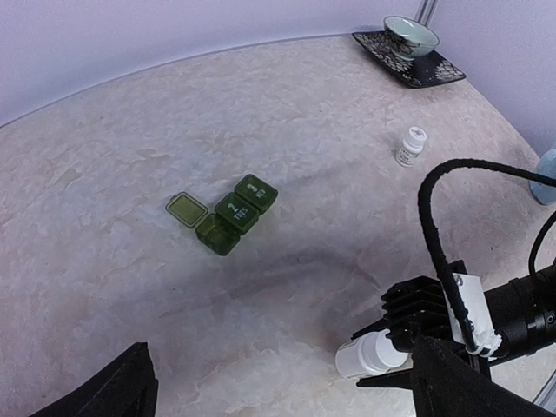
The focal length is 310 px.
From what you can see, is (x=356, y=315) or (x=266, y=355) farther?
(x=356, y=315)

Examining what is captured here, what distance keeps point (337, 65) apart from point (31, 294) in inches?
22.63

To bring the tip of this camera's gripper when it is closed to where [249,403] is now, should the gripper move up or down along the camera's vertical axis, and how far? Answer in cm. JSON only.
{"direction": "down", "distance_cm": 11.8}

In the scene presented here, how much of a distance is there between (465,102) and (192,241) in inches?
21.77

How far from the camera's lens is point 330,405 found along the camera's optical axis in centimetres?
23.2

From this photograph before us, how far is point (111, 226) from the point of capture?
1.001 ft

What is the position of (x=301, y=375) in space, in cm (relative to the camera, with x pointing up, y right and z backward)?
(-14.9, 2.0, -24.6)

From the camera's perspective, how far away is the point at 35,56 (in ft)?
1.160

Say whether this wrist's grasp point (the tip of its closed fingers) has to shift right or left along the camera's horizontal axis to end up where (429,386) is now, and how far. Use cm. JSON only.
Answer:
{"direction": "right", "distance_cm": 4.7}

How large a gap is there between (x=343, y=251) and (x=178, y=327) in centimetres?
18.2

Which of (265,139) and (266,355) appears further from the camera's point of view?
(265,139)

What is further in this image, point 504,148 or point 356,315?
point 504,148

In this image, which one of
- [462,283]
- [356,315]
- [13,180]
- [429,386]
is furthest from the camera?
[13,180]

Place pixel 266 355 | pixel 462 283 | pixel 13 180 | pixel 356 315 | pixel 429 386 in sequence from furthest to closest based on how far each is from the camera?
pixel 13 180 > pixel 356 315 > pixel 266 355 > pixel 462 283 > pixel 429 386

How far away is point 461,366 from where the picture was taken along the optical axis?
6.8 centimetres

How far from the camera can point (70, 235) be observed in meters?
0.293

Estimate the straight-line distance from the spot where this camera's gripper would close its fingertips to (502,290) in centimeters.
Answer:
16.9

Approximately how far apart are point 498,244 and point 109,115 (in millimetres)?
579

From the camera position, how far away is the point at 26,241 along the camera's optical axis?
0.280 m

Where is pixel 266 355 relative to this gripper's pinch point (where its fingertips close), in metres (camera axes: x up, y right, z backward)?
(-0.081, -0.013, -0.159)

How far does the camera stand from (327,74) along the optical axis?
0.487 meters

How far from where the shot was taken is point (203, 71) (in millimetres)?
462

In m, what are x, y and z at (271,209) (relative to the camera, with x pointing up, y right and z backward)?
(-0.001, -0.008, -0.335)

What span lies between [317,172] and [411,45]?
348mm

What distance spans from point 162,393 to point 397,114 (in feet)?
1.588

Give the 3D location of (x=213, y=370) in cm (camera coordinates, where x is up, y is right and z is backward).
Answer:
(-14.3, -5.8, -24.2)

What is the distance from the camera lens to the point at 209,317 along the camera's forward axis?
267 mm
